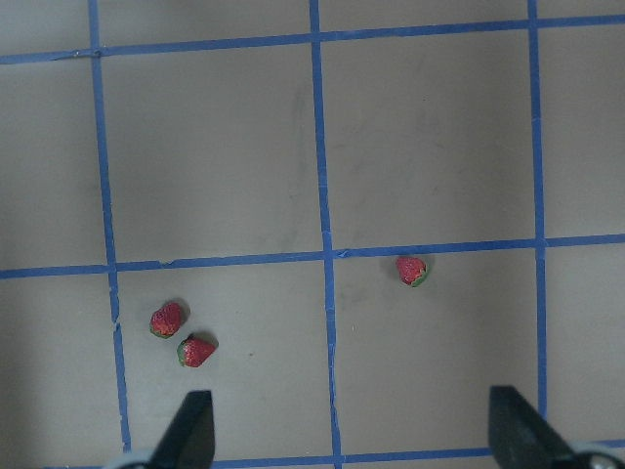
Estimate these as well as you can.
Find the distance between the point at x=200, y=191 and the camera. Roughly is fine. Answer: Approx. 49 cm.
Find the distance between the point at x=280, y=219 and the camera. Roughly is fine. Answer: Approx. 49 cm.
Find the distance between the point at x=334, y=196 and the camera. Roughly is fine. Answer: Approx. 49 cm.
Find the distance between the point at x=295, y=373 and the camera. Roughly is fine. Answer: Approx. 50 cm.
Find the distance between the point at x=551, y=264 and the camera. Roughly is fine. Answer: Approx. 49 cm.
